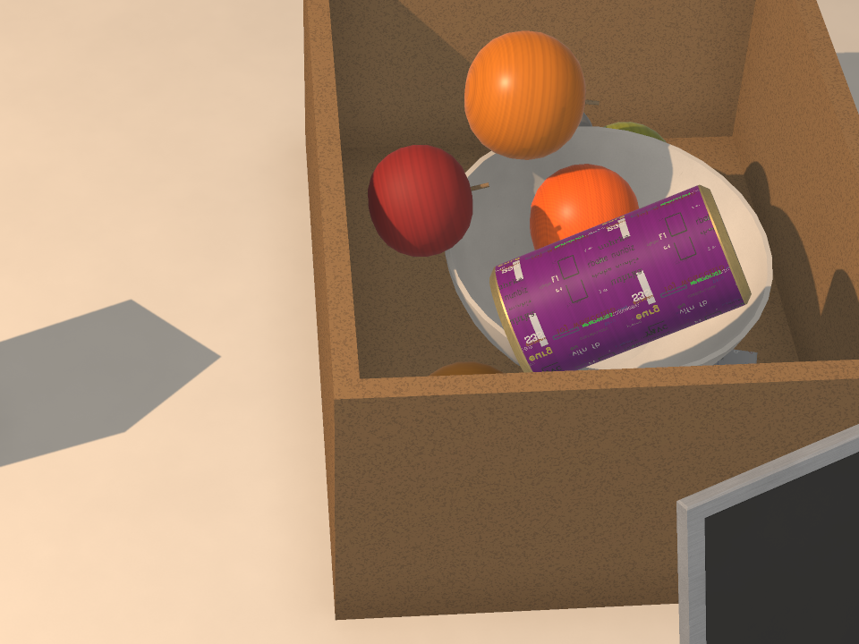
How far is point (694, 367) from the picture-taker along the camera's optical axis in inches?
38.73

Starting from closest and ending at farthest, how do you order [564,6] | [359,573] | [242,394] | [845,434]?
[845,434] < [359,573] < [242,394] < [564,6]

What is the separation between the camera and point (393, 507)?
40.15 inches

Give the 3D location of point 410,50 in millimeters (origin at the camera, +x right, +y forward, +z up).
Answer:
(-12, 1304, 174)

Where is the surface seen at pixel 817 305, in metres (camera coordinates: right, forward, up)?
(0.224, 1.180, 0.010)

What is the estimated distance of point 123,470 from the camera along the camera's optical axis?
3.775ft

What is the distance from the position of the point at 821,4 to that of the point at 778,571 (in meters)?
0.682

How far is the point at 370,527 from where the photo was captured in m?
1.029

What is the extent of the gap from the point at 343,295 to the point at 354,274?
25.6cm

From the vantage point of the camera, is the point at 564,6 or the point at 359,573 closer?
the point at 359,573

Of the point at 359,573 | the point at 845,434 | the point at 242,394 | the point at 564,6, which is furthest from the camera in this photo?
the point at 564,6

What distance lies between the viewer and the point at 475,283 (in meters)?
1.174

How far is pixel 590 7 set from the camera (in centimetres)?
129.2

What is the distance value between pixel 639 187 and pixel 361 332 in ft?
0.618

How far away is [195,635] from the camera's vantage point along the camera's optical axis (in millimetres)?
1070

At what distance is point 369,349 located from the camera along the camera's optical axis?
48.08 inches

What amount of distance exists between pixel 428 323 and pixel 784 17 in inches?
11.15

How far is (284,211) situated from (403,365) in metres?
0.159

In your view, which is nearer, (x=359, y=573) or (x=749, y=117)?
(x=359, y=573)

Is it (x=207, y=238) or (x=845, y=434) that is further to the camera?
(x=207, y=238)

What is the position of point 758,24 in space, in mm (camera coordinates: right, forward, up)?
(209, 1294, 189)

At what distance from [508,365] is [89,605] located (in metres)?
0.292

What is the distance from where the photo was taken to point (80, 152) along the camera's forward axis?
1348 millimetres
